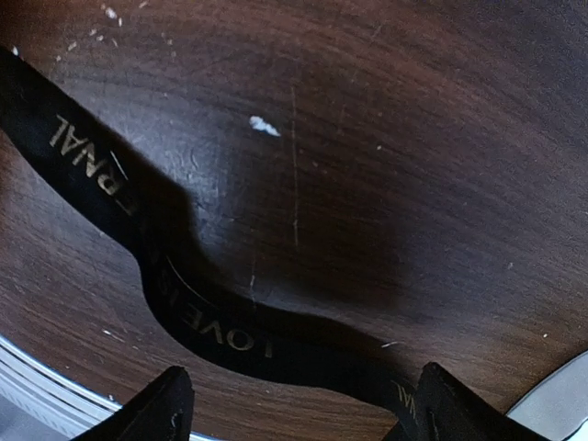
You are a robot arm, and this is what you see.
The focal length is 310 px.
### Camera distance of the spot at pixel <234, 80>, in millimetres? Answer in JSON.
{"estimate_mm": 80}

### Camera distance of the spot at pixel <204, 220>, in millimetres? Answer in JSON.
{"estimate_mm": 97}

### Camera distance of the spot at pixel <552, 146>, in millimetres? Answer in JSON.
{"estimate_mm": 83}

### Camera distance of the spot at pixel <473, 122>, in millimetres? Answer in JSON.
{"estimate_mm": 82}

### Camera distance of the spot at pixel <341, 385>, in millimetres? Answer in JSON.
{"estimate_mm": 113}

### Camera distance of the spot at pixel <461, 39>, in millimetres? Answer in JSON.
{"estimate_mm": 72}

